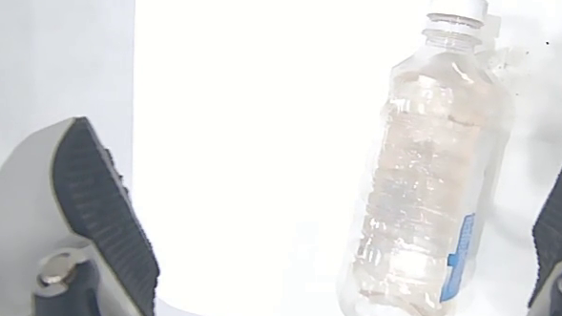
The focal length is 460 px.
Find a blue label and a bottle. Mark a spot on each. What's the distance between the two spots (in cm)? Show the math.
Blue label: at (457, 257), depth ~ 23.6 cm
Bottle: at (410, 254), depth ~ 28.3 cm
Difference in the image plane ~ 2.0 cm
Depth difference = 28.3 - 23.6 = 4.7 cm
Straight-line distance = sqrt(difference in the image plane**2 + depth difference**2) = sqrt(2.0**2 + 4.7**2) = 5.1 cm
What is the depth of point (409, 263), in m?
0.283
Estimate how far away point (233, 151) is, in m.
0.329
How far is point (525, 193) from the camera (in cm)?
26.0
